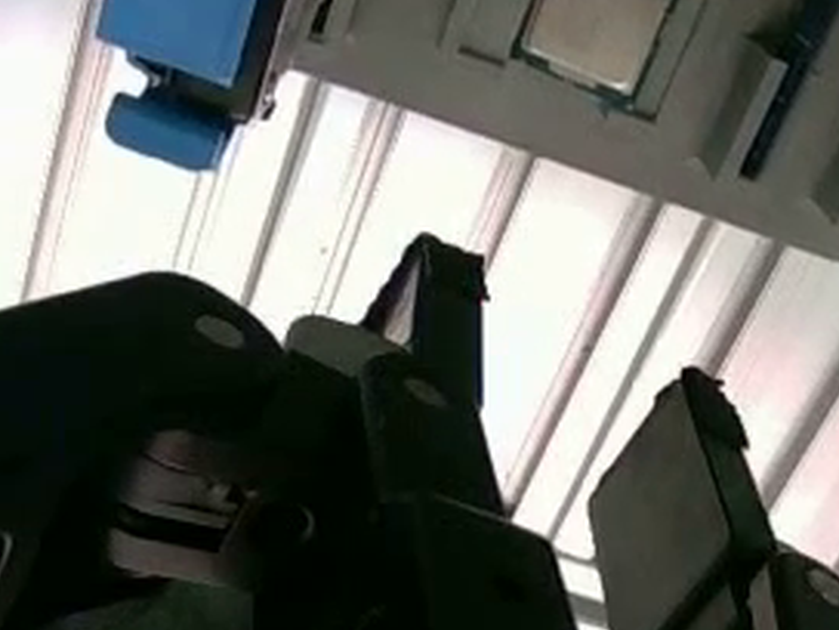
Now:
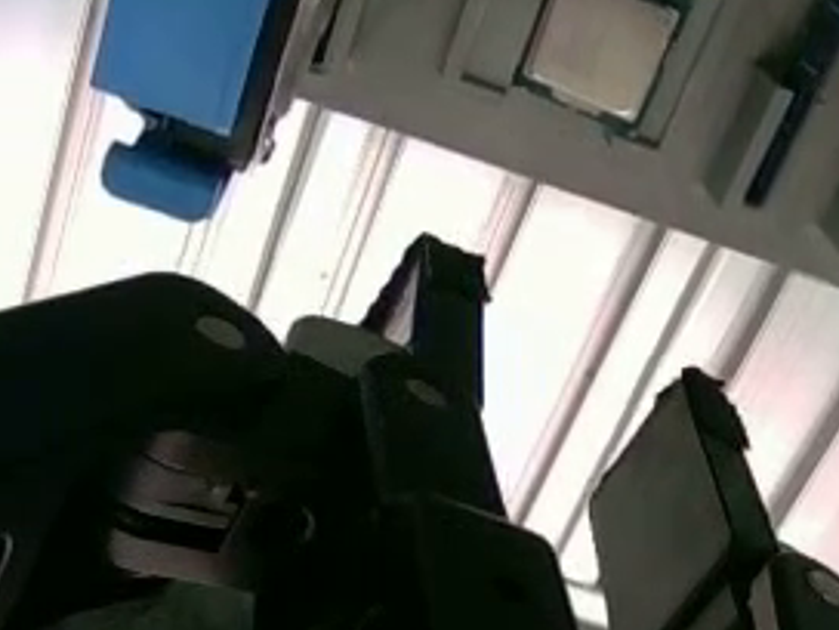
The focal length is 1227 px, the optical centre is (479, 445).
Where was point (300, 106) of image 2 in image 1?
[300, 77]
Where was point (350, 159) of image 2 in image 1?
[349, 132]
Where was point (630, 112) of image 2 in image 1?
[627, 85]
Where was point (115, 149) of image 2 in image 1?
[120, 100]
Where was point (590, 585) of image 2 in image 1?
[585, 560]
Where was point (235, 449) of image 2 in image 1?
on the gripper
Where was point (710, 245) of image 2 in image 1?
[706, 219]
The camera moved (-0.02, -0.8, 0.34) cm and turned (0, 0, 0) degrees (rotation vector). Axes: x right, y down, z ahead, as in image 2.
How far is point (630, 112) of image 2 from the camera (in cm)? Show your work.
In image 1: (627, 85)
Lens distortion: small
With the camera's turn undone = (627, 85) rotated by (0, 0, 0) degrees = (627, 85)
Parallax in y = 85 - 112 = -27 px
Pixels from centre = 85 - 445 = -360 px
Depth = (focal length · move down - pixels from centre · move ahead) / parallax = (1227 · (-0.8) - (-360) · 0.34) / (-27) = (-981.6 - (-122.4)) / (-27) = -859.2 / (-27) = 31.8 cm
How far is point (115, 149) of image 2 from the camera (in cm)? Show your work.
In image 1: (120, 100)
Lens distortion: small
With the camera's turn undone = (120, 100) rotated by (0, 0, 0) degrees = (120, 100)
Parallax in y = 100 - 149 = -49 px
Pixels from centre = 100 - 445 = -345 px
Depth = (focal length · move down - pixels from centre · move ahead) / parallax = (1227 · (-0.8) - (-345) · 0.34) / (-49) = (-981.6 - (-117.3)) / (-49) = -864.3 / (-49) = 17.6 cm
